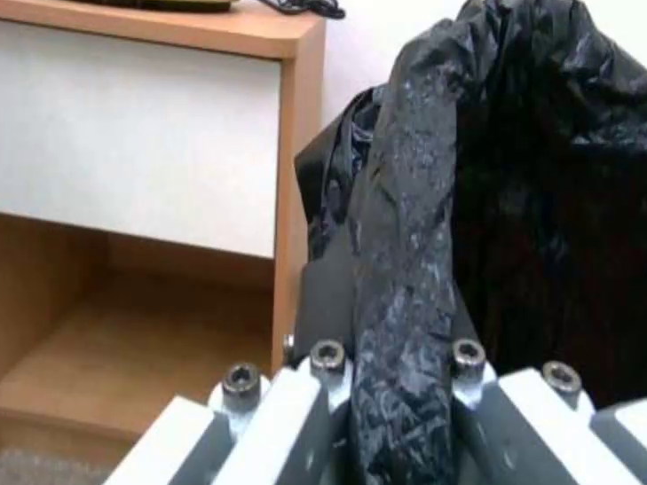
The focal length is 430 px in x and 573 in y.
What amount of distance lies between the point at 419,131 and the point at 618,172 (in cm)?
11.6

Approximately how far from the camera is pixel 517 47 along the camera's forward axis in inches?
6.75

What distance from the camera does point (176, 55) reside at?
15.40 inches

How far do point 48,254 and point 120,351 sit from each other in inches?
5.86

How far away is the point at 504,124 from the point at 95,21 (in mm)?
355

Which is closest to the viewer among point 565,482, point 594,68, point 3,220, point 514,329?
point 565,482

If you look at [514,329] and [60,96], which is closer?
[514,329]

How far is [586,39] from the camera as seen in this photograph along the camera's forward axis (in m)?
0.169

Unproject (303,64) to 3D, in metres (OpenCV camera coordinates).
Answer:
(-0.020, -0.135, 0.442)

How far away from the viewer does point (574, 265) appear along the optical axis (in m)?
0.204

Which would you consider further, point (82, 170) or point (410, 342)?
point (82, 170)

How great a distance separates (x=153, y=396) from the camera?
1.915 ft

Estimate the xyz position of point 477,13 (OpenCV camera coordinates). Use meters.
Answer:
(0.058, -0.065, 0.165)

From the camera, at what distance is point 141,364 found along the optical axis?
62.6 cm

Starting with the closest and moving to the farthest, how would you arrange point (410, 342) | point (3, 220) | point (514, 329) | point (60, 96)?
1. point (410, 342)
2. point (514, 329)
3. point (60, 96)
4. point (3, 220)

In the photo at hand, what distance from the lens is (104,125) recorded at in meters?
0.419

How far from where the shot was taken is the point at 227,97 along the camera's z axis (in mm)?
399

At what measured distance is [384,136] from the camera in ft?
0.417

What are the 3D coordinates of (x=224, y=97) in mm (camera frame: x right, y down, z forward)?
(-91, -99, 400)

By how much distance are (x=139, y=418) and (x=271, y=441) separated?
550mm

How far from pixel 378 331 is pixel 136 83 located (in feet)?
1.247

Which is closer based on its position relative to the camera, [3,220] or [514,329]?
[514,329]

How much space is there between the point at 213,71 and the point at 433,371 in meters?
0.354
